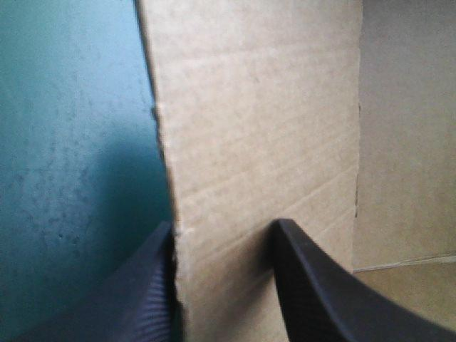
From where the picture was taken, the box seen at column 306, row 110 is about 12.6 cm away.
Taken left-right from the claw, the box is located 2.8 cm right.
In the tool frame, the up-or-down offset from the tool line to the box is 4.2 cm up.
